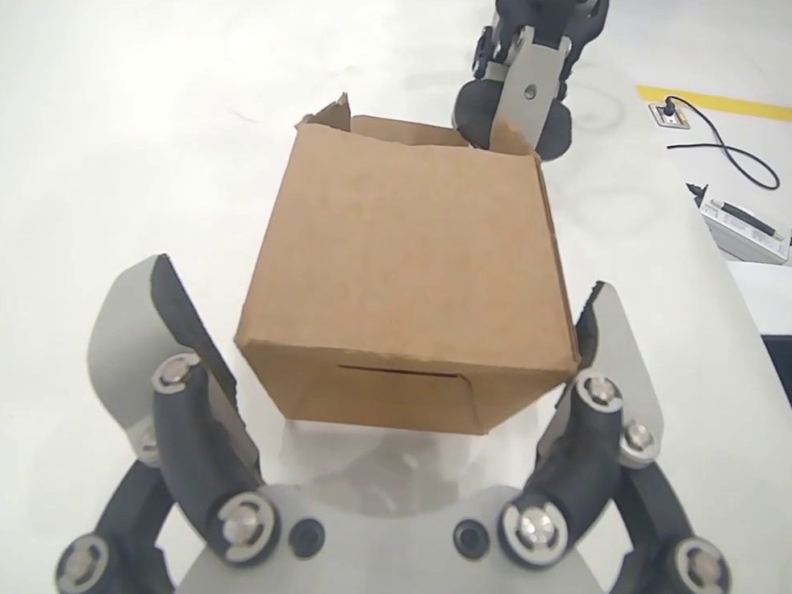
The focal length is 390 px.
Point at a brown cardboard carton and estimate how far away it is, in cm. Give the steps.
Position in the image: (408, 297)
Edges: (262, 244), (568, 312)
Apparent size = sqrt((568 - 262)^2 + (312 - 244)^2) = 313 px
Actual size: about 8.1 cm
Depth = focal length * actual size / apparent size = 390 * 8.1 / 313 = 10.1 cm
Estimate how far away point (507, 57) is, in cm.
17.1
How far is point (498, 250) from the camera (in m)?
0.10
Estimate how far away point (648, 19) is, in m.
1.74
